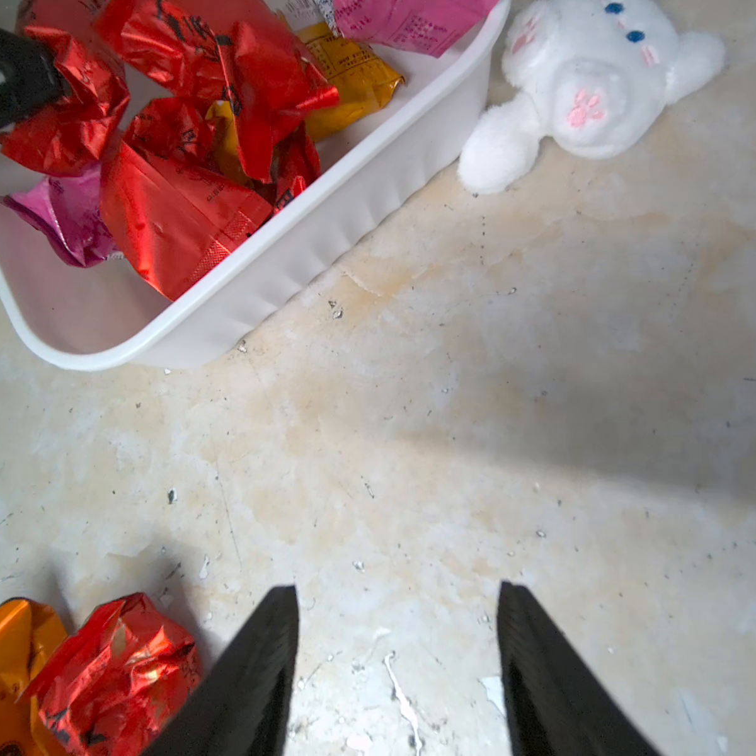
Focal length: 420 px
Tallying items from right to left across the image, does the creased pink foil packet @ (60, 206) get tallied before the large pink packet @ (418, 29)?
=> no
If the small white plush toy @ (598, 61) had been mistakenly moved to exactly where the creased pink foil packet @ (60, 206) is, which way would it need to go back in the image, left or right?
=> right
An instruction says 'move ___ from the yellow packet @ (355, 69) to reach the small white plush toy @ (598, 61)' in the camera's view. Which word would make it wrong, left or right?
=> left
